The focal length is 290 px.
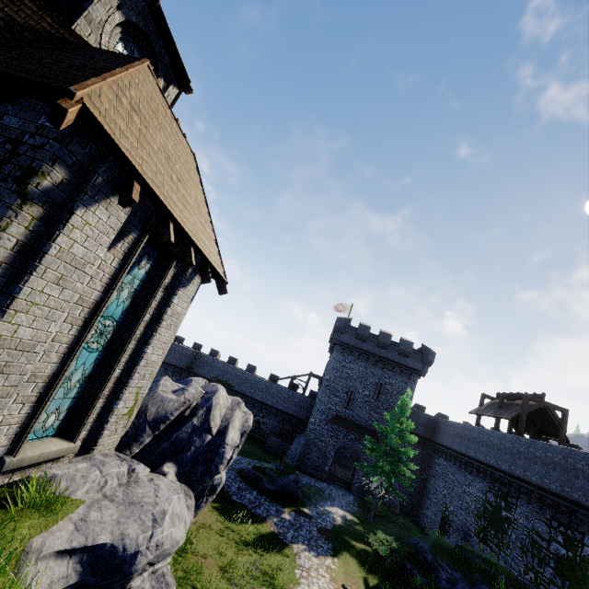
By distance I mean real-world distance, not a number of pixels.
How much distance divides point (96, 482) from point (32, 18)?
395 inches

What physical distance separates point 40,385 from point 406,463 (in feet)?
83.2

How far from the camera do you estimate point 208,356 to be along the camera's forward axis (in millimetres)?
38625

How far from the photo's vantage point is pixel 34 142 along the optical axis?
14.2 feet

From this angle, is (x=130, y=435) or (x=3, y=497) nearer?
(x=3, y=497)

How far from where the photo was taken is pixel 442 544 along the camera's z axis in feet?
57.6

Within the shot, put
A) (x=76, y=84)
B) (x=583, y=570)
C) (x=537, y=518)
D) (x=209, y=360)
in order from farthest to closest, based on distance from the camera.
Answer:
(x=209, y=360) → (x=537, y=518) → (x=583, y=570) → (x=76, y=84)

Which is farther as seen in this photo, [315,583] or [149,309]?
[315,583]

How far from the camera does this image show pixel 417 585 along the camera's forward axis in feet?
50.9

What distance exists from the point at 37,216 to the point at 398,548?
2336 cm

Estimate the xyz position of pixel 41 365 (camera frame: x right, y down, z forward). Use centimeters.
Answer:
(-452, 128, 527)

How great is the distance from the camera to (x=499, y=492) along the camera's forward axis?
69.9 feet

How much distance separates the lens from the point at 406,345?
111ft

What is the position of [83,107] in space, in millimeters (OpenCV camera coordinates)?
(-2839, -2518, 3959)

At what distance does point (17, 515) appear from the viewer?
4871 millimetres

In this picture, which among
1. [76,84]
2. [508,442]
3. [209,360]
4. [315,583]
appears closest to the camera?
[76,84]

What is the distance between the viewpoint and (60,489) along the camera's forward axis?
19.1 feet

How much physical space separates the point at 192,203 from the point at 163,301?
2.85 m

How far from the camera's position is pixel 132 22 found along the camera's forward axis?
8648 millimetres

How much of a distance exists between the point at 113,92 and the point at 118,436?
799 centimetres

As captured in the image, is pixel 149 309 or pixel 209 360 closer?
pixel 149 309

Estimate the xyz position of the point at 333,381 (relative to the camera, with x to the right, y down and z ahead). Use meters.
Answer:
(4.50, 10.00, 33.88)

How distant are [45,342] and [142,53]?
31.6ft
